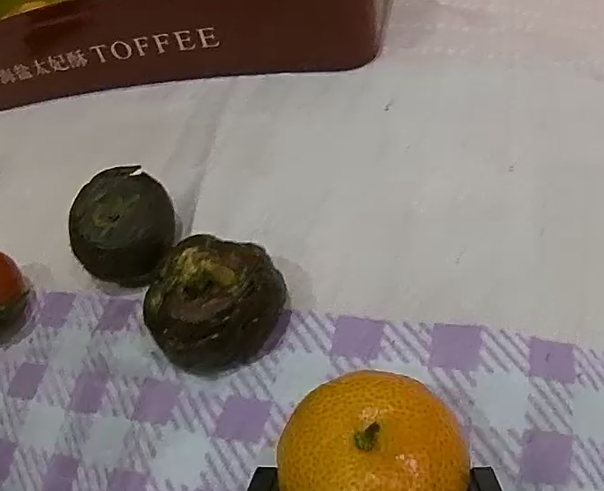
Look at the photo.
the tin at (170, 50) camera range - 8.7 inches
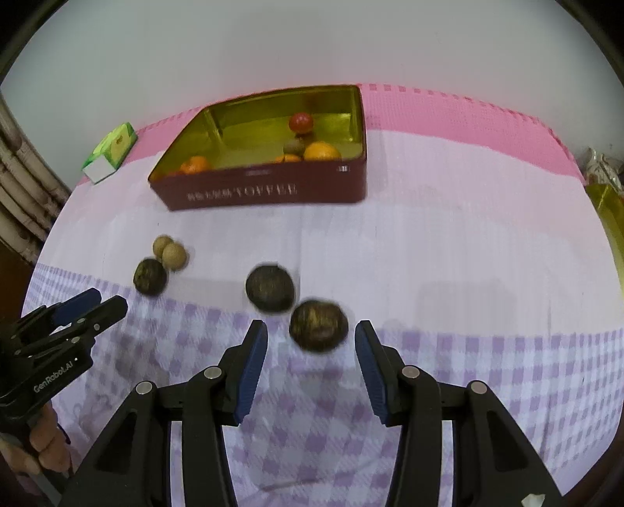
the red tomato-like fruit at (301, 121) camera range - 10.1 inches
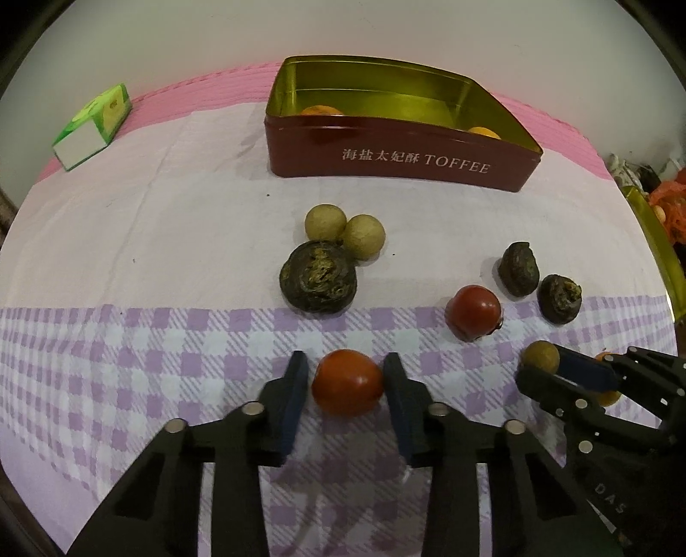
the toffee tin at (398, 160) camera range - 6.8 inches
